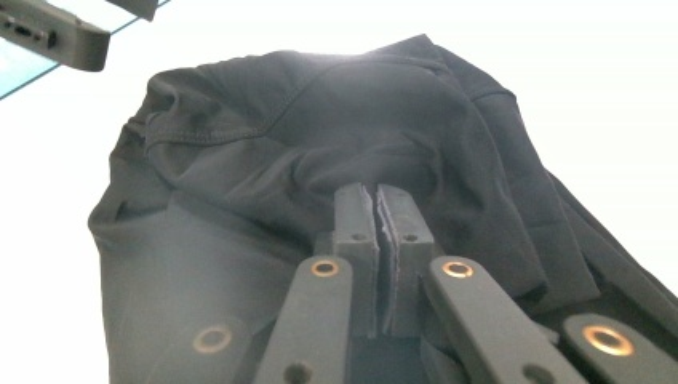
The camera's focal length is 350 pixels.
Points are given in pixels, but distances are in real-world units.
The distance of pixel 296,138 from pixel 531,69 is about 148mm.
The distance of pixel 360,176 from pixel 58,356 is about 159mm.
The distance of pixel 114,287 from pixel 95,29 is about 116mm.
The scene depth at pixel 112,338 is 132mm.
